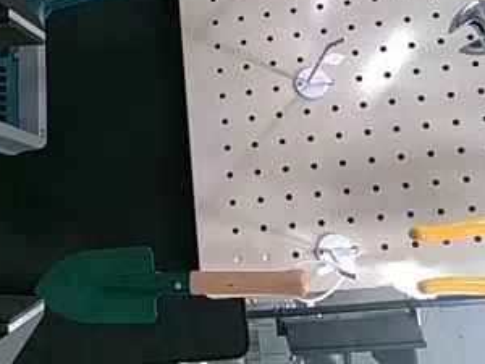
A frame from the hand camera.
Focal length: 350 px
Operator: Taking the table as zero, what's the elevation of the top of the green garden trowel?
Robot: 4.6 inches
